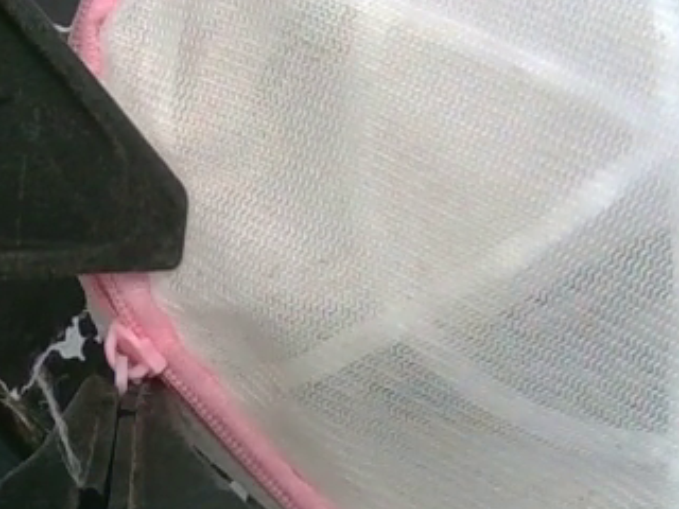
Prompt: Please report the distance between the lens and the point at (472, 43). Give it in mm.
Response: 139

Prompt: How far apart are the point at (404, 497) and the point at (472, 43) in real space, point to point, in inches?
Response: 2.7

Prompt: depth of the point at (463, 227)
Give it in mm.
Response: 140

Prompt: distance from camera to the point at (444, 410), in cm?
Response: 14.1

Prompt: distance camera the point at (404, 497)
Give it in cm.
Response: 14.3

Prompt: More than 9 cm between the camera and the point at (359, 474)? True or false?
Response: True.

